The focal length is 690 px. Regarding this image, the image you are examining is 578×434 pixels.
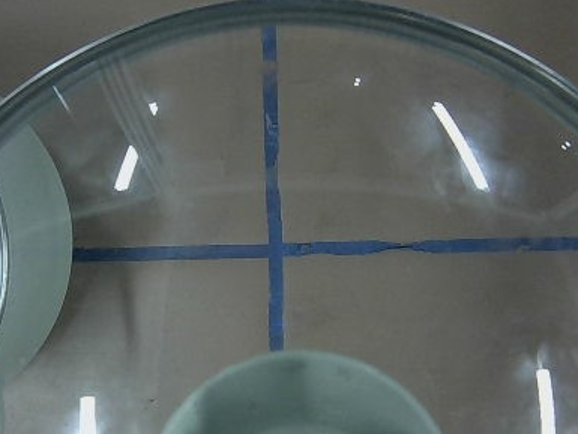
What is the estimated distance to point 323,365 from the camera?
154 mm

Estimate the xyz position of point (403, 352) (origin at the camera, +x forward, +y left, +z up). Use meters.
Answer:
(0.500, -0.082, -0.097)

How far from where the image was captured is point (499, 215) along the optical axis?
1.625 feet

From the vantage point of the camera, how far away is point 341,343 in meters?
0.499

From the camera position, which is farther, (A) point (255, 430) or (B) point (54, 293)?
(B) point (54, 293)

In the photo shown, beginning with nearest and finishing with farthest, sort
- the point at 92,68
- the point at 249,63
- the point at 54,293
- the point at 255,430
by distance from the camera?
the point at 255,430, the point at 92,68, the point at 54,293, the point at 249,63

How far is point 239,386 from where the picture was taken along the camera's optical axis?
0.501ft

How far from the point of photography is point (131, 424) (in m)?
0.500

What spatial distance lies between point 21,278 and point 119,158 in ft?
0.411

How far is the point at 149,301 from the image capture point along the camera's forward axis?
495mm

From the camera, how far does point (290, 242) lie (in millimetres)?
495

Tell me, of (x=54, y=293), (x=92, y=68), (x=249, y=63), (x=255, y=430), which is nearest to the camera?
(x=255, y=430)

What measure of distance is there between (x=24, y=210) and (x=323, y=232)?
203 mm

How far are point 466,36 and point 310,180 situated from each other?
303 millimetres

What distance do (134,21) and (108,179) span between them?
4.41 inches

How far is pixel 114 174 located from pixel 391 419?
375 millimetres

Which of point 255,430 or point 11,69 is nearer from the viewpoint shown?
point 255,430

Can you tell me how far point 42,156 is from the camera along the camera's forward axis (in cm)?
45.3

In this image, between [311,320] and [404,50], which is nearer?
[404,50]

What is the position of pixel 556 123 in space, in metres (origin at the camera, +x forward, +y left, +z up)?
(0.197, -0.074, 0.026)

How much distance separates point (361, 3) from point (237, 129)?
30.0cm

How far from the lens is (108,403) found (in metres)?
0.499

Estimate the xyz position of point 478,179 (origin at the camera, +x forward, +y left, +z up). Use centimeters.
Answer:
(49.3, -13.2, 2.6)
